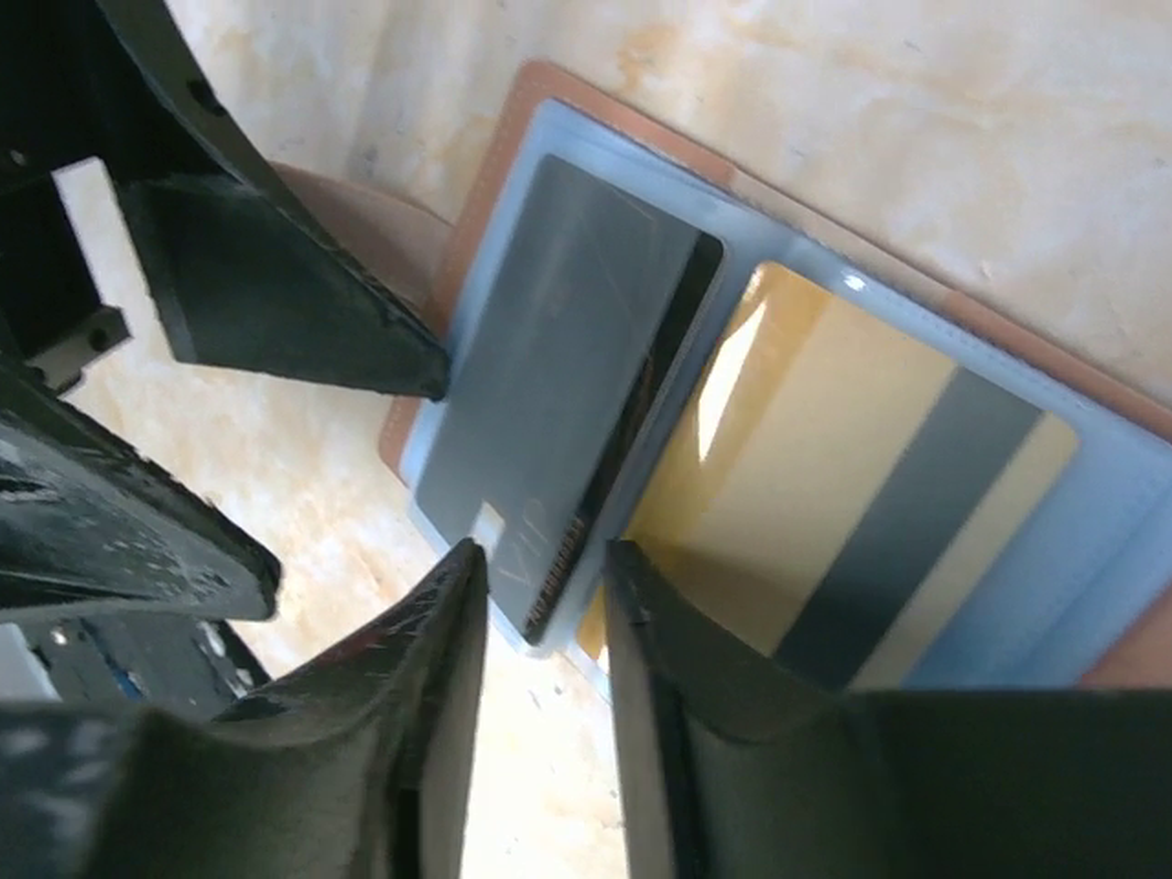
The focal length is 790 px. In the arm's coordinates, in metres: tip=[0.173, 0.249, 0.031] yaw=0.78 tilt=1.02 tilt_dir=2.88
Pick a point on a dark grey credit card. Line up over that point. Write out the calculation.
Dark grey credit card: pixel (561, 394)
Going straight down, the gripper lands at: (571, 549)
Gap right in the picture ~ -0.004 m
Gap up in the picture ~ 0.030 m
Picture right, in the arm's axes = (cos(yaw), sin(yaw)) = (cos(0.78), sin(0.78)) = (0.711, 0.703)
Picture up, in the arm's axes = (-sin(yaw), cos(yaw)) = (-0.703, 0.711)
Move = gap right * picture right + gap up * picture up = -0.004 * (0.711, 0.703) + 0.030 * (-0.703, 0.711) = (-0.024, 0.019) m
Target = tip + move = (0.173, 0.249) + (-0.024, 0.019) = (0.149, 0.268) m
Distance to move = sqrt((-0.024)**2 + 0.019**2) = 0.031 m
Lined up already (within 0.02 m)? 0.031 >= 0.02, so no
